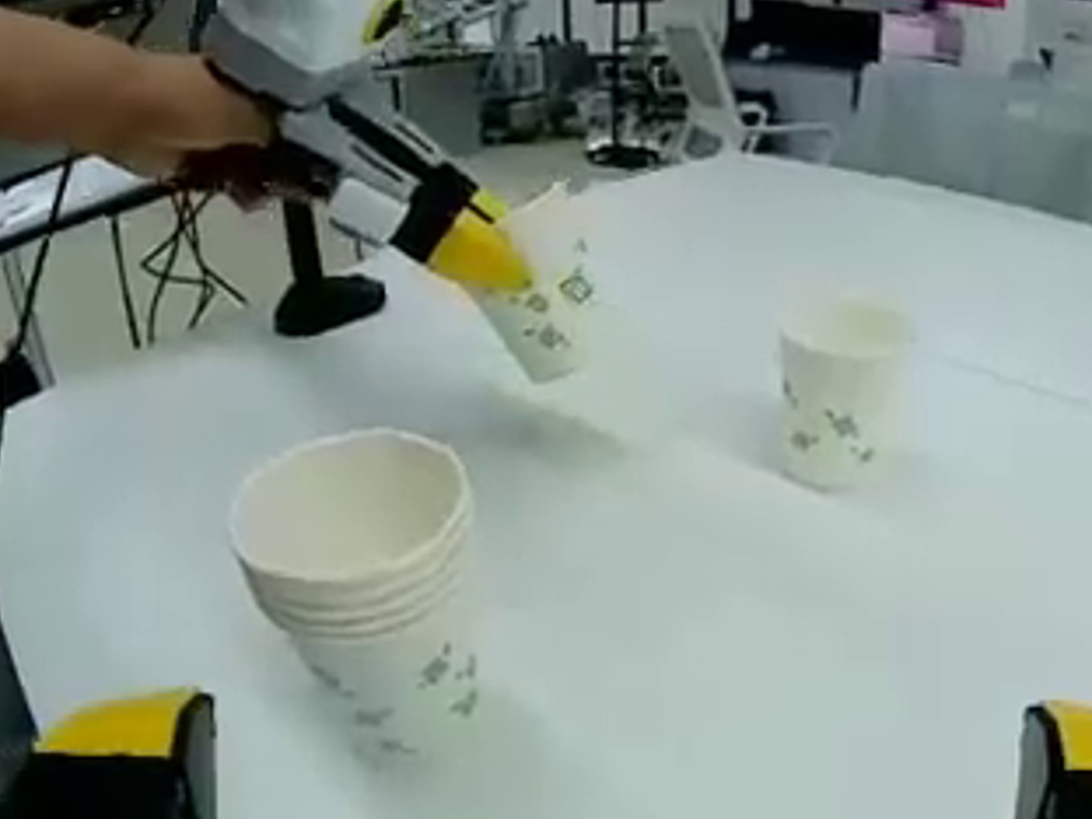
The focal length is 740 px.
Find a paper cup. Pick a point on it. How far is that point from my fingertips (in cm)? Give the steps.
Where the fingertips would meet: at (673, 650), depth ≈ 12.8 cm
Paper cup: at (551, 327), depth ≈ 35.3 cm
Forward = object depth - fingertip depth = 35.3 - 12.8 = 22.5 cm
Right of the fingertips ≈ -4.1 cm
Down from the fingertips ≈ -6.6 cm
Distance = sqrt(forward^2 + right^2 + down^2) = sqrt(22.5^2 + (-4.1)^2 + (-6.6)^2) = 23.8 cm
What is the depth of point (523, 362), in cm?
36.8
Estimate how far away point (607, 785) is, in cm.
22.5
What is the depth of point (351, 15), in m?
0.263
